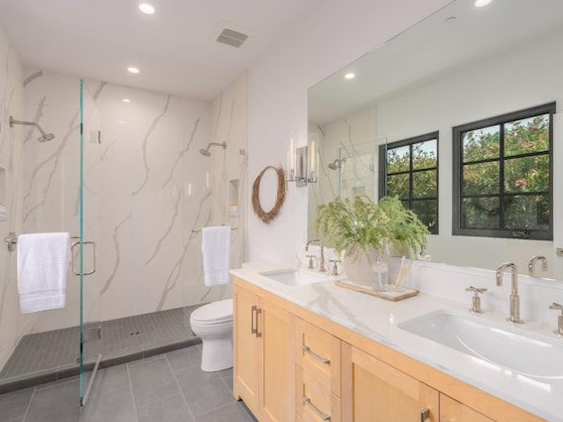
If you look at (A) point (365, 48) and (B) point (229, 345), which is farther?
(B) point (229, 345)

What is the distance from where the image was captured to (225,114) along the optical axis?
344 cm

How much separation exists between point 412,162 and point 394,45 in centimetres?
64

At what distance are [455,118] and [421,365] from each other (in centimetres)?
106

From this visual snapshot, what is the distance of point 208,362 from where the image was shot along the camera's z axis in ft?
7.58

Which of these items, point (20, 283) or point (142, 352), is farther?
point (142, 352)

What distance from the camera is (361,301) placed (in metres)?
1.29

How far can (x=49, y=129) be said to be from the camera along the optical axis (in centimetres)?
240

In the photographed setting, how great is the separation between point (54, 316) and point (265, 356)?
1.92 meters

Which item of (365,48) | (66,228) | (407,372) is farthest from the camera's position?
(66,228)

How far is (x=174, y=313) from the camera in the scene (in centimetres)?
319

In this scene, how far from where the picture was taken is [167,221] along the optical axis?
2.94 m

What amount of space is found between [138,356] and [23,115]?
2.14 meters

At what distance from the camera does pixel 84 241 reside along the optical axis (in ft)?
7.87

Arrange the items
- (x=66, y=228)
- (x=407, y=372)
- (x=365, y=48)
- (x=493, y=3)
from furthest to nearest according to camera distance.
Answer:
(x=66, y=228), (x=365, y=48), (x=493, y=3), (x=407, y=372)

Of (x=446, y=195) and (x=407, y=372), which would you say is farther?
(x=446, y=195)

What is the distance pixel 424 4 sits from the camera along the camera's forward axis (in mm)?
1421

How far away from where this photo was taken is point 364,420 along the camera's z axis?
39.4 inches

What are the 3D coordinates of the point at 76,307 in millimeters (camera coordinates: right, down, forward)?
(-1485, 700, 2171)

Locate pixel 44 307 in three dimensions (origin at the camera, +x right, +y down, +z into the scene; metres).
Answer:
(-1.56, 0.63, 1.97)

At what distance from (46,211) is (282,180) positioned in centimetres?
179

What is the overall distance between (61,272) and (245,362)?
1344 millimetres

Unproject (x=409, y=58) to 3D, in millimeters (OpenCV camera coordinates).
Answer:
(658, -784, 1509)
